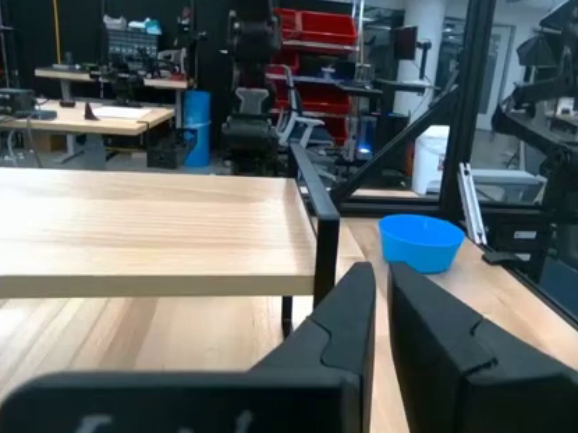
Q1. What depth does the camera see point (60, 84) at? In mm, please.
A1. It's 3788mm away.

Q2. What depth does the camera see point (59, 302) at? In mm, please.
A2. It's 489mm away.

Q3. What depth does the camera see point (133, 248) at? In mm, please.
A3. It's 255mm away.

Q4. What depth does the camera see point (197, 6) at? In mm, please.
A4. It's 4152mm away.

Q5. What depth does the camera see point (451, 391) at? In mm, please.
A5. It's 62mm away.

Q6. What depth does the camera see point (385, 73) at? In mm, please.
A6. It's 4032mm away.

